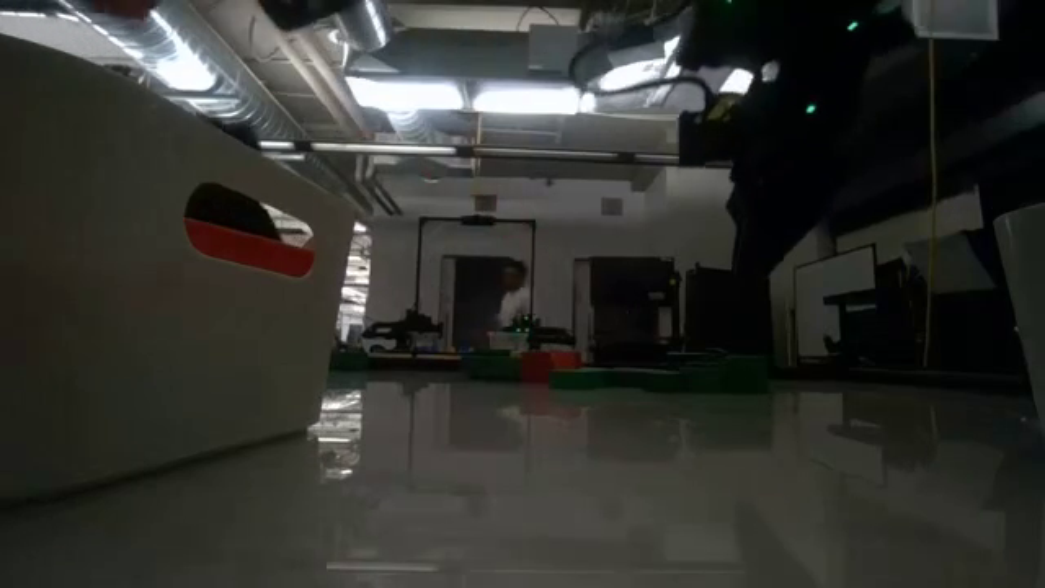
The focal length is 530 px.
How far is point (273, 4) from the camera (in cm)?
29.5
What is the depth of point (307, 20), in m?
0.304
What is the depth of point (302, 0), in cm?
30.8
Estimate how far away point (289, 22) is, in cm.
30.3
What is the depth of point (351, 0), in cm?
29.9
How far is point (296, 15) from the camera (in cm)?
30.1
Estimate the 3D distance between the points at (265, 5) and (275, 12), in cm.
0.5
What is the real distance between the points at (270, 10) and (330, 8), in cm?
3.2
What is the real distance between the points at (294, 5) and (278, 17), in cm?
1.4
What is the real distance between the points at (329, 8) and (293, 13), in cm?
2.1
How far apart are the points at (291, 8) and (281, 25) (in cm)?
1.2
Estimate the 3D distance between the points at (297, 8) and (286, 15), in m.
0.007
